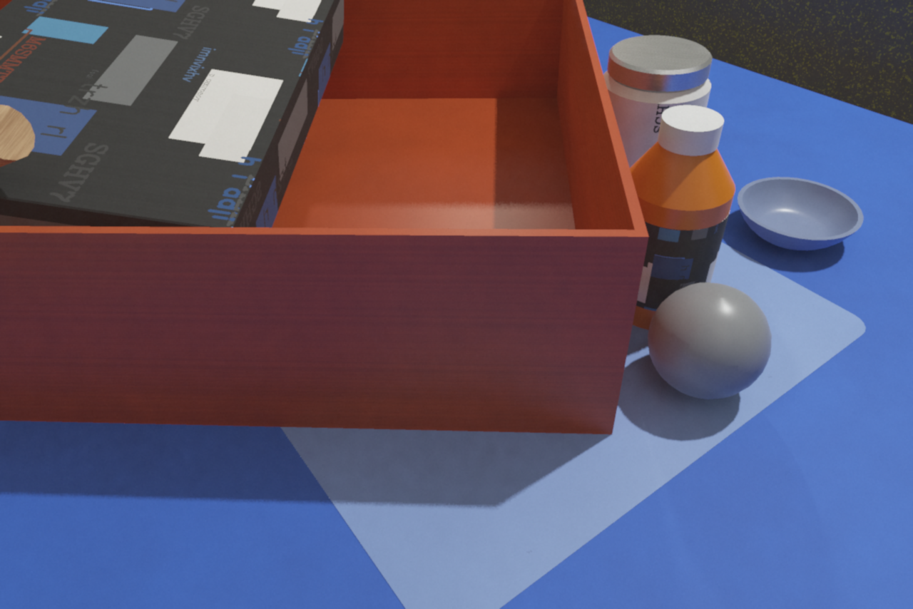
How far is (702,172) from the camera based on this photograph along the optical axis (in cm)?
34.6

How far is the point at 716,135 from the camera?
0.34 m

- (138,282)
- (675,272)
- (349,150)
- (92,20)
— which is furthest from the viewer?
(349,150)

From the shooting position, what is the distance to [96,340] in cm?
32.1

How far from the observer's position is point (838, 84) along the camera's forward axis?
71.1 centimetres

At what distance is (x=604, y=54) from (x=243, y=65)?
0.43m

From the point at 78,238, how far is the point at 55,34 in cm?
22.7

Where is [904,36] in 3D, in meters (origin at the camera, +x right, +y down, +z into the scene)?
(0.420, -0.251, 0.645)

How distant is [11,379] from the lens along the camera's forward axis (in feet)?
1.12

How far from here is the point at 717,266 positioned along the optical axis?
1.468ft

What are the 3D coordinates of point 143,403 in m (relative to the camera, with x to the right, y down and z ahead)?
(-0.158, 0.050, 0.349)

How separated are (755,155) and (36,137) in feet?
1.65

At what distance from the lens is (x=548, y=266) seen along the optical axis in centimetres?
28.0

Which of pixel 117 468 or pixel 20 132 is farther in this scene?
pixel 117 468

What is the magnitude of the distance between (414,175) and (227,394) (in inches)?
10.26

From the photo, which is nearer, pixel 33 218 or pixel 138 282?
pixel 138 282

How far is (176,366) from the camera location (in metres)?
0.33

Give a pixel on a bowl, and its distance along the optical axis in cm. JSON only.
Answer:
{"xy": [798, 212], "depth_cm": 48.4}
